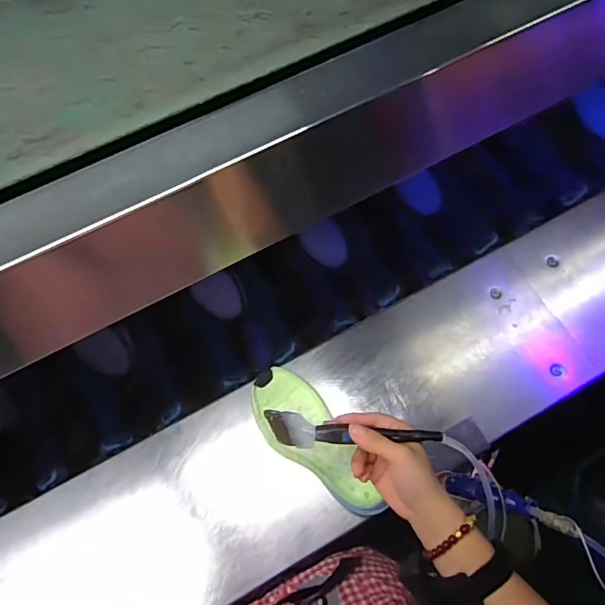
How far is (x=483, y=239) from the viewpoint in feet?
2.52

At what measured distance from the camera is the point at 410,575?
1.388ft

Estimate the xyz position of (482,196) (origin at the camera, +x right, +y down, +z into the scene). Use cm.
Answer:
(31.0, -17.9, 77.3)

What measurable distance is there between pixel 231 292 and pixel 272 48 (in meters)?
0.47

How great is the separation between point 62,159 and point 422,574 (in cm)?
45.5

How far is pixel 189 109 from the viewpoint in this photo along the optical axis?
0.967 ft

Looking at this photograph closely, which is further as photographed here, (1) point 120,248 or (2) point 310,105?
(1) point 120,248

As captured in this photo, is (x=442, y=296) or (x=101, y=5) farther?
(x=442, y=296)

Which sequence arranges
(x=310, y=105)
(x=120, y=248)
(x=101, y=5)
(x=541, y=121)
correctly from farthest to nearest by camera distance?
(x=541, y=121), (x=120, y=248), (x=101, y=5), (x=310, y=105)

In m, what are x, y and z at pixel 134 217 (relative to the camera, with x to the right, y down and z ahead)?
(-0.205, -0.103, 0.584)

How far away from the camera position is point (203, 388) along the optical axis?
2.324 ft

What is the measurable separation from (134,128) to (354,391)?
44.7 centimetres

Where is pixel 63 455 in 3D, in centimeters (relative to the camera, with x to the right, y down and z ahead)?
(-35.5, 23.0, 68.7)

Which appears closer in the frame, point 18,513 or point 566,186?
point 18,513

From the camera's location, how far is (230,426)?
0.63 m

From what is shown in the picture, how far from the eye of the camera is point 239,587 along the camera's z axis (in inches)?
21.75

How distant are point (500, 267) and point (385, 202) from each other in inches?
8.95

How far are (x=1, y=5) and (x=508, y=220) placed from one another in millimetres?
714

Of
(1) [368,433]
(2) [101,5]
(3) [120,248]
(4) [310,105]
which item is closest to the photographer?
(4) [310,105]

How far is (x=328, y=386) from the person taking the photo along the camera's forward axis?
2.089ft

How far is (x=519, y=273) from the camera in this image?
68.7 centimetres

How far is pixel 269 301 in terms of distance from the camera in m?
0.75

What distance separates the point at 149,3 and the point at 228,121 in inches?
5.01
